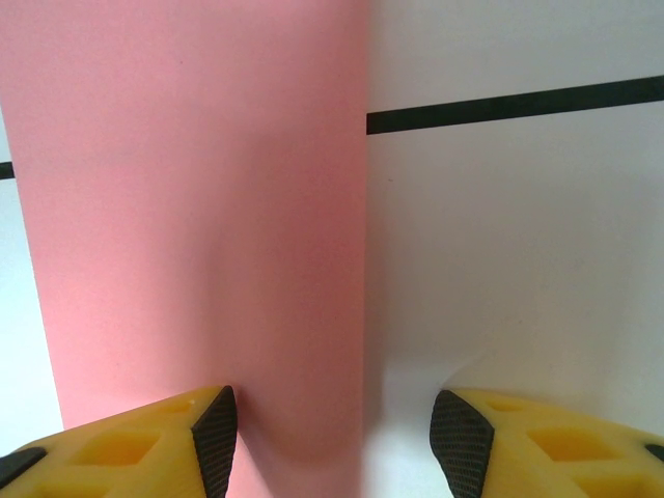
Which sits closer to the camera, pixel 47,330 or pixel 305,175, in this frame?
Pixel 305,175
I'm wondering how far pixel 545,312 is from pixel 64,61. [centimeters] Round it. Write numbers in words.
Eleven centimetres
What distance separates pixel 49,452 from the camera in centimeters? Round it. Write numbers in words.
Six centimetres
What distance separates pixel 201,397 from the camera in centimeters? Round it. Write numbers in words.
Eight centimetres
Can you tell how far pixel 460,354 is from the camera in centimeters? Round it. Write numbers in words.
Eight centimetres
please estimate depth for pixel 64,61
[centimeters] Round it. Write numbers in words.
Nine centimetres
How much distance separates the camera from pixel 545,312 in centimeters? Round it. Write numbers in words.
Eight centimetres
